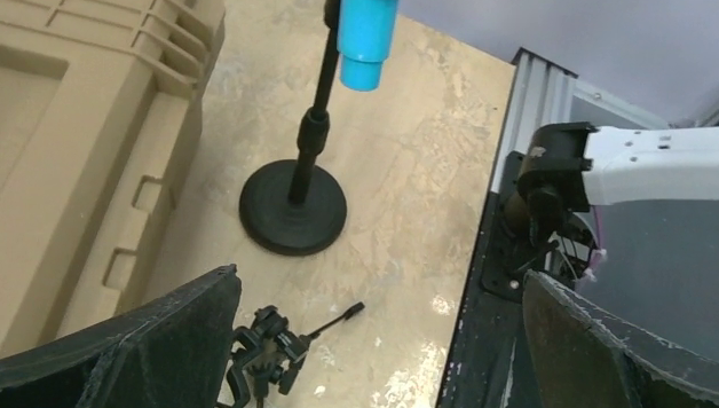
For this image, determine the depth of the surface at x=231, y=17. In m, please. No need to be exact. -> Around 0.65 m.
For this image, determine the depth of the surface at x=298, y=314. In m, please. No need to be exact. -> Somewhere near 0.49 m.
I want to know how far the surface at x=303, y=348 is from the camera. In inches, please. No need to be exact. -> Approximately 11 in.
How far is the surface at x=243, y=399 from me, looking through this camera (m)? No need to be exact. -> Roughly 0.25 m.
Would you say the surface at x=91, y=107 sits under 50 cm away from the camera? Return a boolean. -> True
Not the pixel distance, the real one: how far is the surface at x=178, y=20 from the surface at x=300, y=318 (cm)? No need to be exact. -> I'd say 28 cm.
